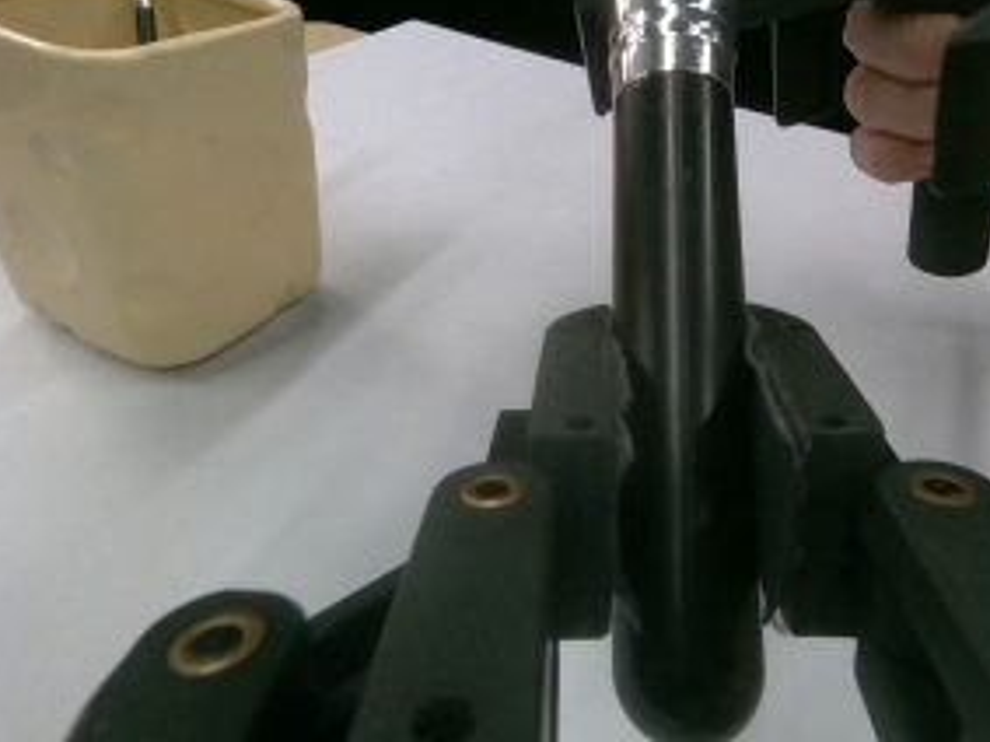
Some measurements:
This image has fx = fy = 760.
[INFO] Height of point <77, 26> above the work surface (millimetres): 91
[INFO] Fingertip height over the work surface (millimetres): 112
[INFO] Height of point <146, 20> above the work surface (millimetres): 95
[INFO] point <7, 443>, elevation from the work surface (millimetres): 0
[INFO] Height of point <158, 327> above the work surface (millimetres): 23
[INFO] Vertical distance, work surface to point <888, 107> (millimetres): 124
